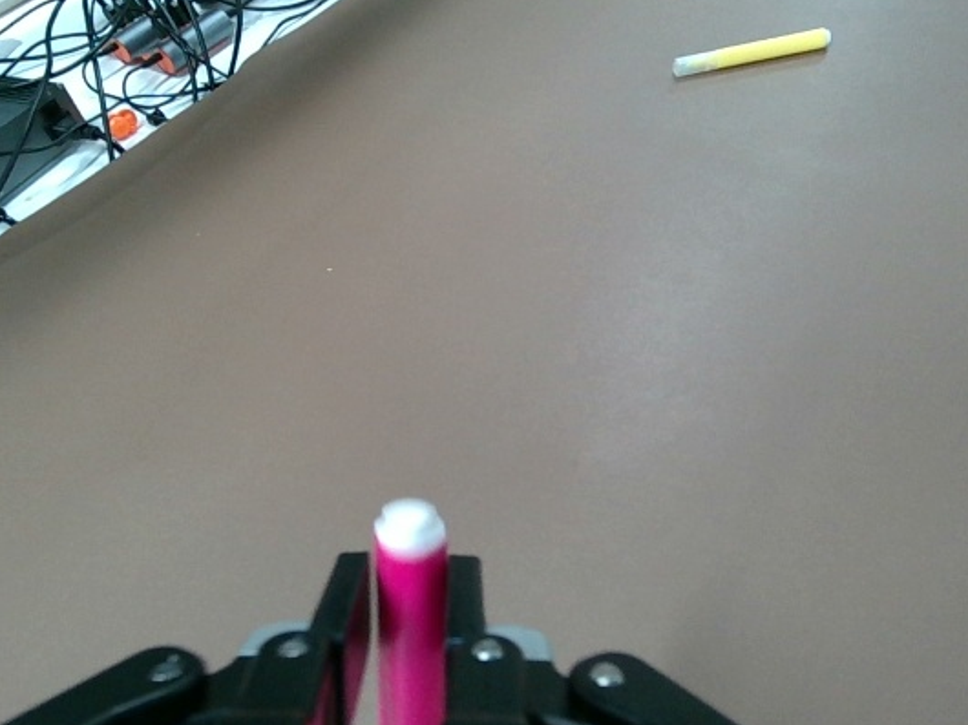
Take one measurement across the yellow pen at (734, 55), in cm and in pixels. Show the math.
Real size ≈ 13.4 cm
Edges: (672, 68), (829, 37)
Size in the image = sqrt((829 - 672)^2 + (68 - 37)^2) = 160 px
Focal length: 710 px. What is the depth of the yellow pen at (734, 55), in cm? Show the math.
Distance from the camera = focal length * real size / size in the image = 710 * 13.4 / 160 = 59.5 cm
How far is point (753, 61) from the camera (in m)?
0.602
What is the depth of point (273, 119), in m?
0.670
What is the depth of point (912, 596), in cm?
31.0
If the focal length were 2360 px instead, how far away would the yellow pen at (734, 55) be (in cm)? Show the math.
Distance from the camera = focal length * real size / size in the image = 2360 * 13.4 / 160 = 197.7 cm
